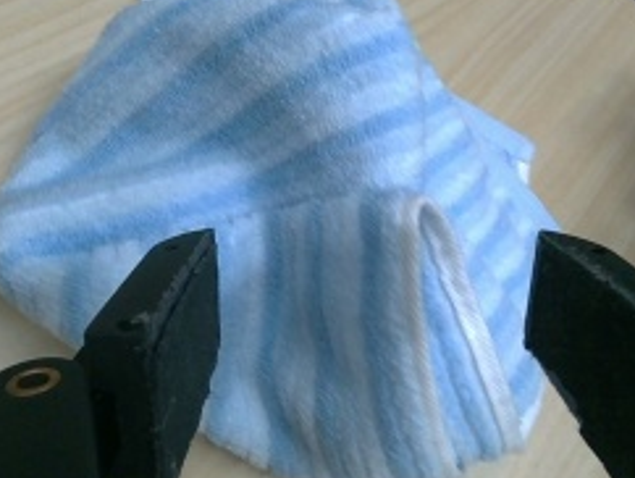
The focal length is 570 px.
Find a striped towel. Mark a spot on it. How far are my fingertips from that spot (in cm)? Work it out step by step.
Where the fingertips would meet: pixel (374, 274), depth ≈ 11.4 cm
Striped towel: pixel (258, 119), depth ≈ 15.7 cm
Forward = object depth - fingertip depth = 15.7 - 11.4 = 4.3 cm
Right of the fingertips ≈ -2.8 cm
Down from the fingertips ≈ -4.0 cm
Distance = √(forward² + right² + down²) = √(4.3² + (-2.8)² + (-4.0)²) = 6.5 cm
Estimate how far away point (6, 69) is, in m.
0.197
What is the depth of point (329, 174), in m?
0.152
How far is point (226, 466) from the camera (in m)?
0.173
